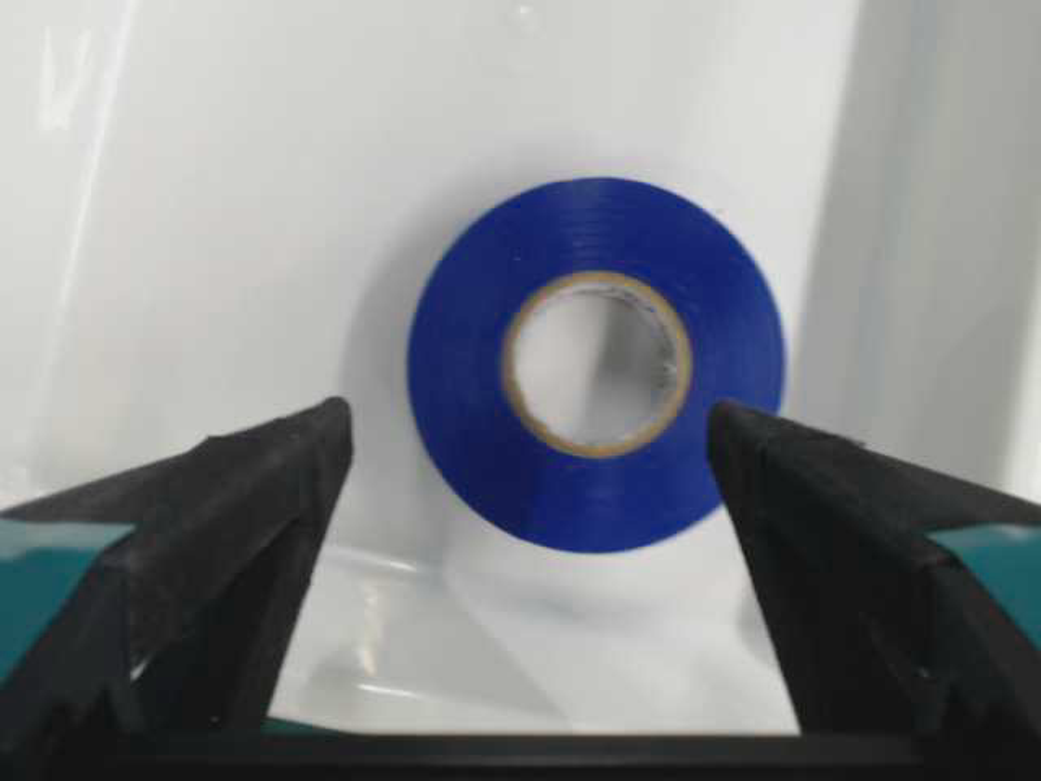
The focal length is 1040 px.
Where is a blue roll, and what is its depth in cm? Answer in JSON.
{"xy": [558, 500], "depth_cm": 20.5}
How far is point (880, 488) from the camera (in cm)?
11.4
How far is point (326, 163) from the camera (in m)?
0.224
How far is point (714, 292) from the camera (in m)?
0.206
